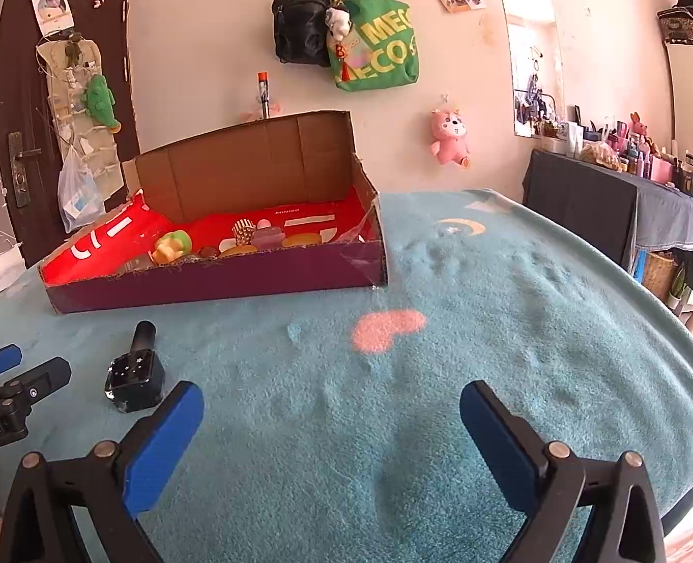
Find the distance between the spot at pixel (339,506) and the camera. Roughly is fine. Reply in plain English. Its depth is about 10 cm.
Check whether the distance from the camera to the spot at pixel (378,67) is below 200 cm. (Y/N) Y
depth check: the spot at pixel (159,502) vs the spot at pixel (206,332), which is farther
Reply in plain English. I'd go with the spot at pixel (206,332).
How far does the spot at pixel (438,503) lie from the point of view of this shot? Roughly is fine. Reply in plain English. About 9 cm from the camera.
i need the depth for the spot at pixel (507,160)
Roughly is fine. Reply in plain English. It's 120 cm away.
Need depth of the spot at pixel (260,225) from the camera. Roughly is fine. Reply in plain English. Roughly 35 cm from the viewpoint.
